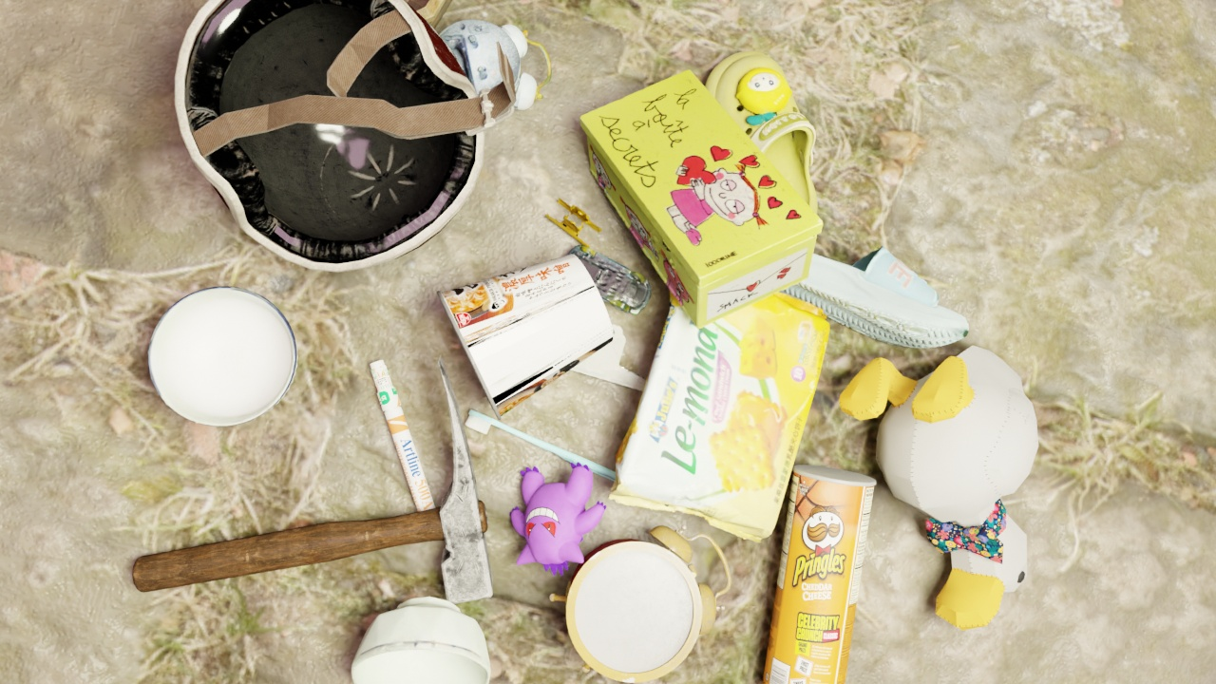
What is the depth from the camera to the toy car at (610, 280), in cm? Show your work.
Edge pixels: (569, 252), (650, 296)
Physical span across the line of sight ≈ 8.8 cm
Span in the image = √((650 - 569)² + (296 - 252)²) = 92 px
Focal length ≈ 870 px
Distance from the camera = focal length · physical span / span in the image = 870 · 8.8 / 92 = 83.2 cm
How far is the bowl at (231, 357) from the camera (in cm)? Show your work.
Edge pixels: (148, 356), (297, 356)
Physical span across the line of sight ≈ 12.9 cm
Span in the image = 297 - 148 = 149 px
Distance from the camera = focal length · physical span / span in the image = 870 · 12.9 / 149 = 75.3 cm
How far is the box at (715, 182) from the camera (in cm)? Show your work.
Edge pixels: (636, 91), (769, 294)
Physical span across the line of sight ≈ 21.6 cm
Span in the image = √((769 - 636)² + (294 - 91)²) = 243 px
Distance from the camera = focal length · physical span / span in the image = 870 · 21.6 / 243 = 77.3 cm
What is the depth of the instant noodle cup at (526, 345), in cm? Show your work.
Edge pixels: (465, 355), (598, 290)
Physical span across the line of sight ≈ 13.0 cm
Span in the image = √((598 - 465)² + (355 - 290)²) = 148 px
Distance from the camera = focal length · physical span / span in the image = 870 · 13.0 / 148 = 76.4 cm
